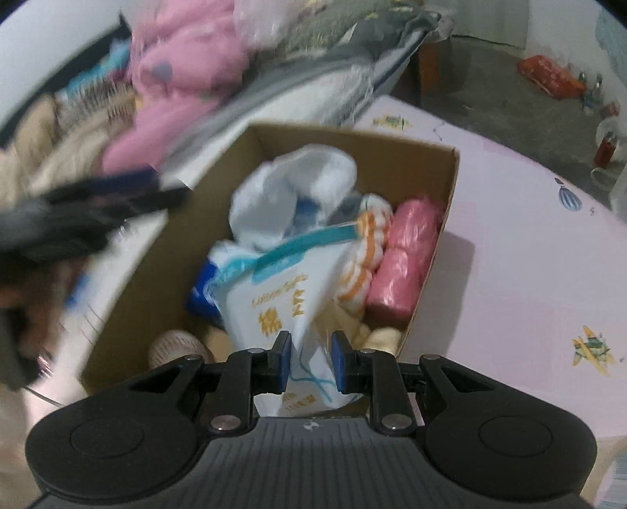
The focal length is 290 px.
Find the distance between the spot at pixel (113, 419) and the spot at pixel (294, 127). Use centimetres. Reply in plain English.
Close to 28 cm.

Which is further off, the spot at pixel (476, 71) or the spot at pixel (298, 358)? Reply in plain English.
My answer is the spot at pixel (476, 71).

Depth of the spot at pixel (500, 126) from the viewer? Use centimetres. Reply in plain English.
I'd estimate 98 cm.

how far away is the spot at pixel (301, 280) from the camera in this shot
Use centimetres. Reply in plain English.
Maybe 15 cm.

